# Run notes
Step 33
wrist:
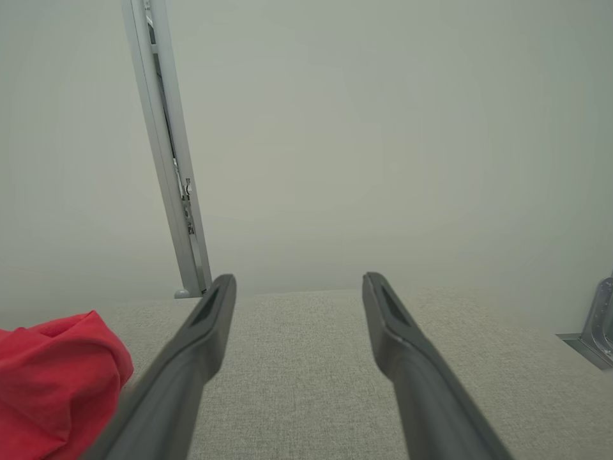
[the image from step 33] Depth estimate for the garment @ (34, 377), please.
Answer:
16 centimeters
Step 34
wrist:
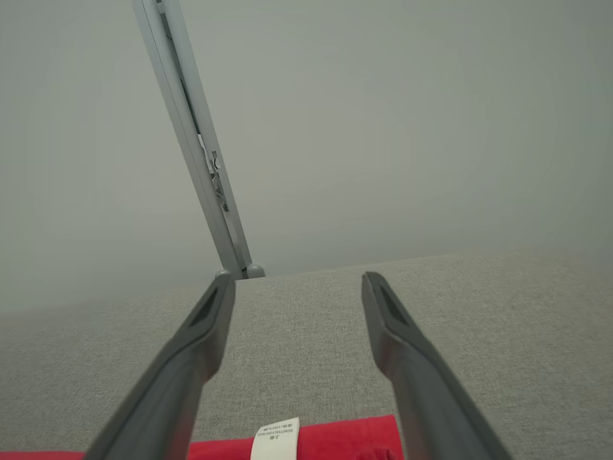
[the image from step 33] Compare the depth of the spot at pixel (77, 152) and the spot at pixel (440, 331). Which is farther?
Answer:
The spot at pixel (77, 152)
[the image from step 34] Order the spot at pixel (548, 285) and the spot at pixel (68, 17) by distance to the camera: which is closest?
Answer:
The spot at pixel (548, 285)
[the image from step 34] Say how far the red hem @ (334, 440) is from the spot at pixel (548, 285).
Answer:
27 centimeters
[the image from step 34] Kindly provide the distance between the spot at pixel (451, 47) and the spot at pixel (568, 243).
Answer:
46 centimeters
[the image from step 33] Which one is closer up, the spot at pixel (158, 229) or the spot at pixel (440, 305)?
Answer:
The spot at pixel (440, 305)
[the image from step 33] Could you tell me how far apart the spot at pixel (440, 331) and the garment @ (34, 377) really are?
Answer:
37 centimeters
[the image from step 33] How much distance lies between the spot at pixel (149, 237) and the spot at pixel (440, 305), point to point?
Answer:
61 centimeters
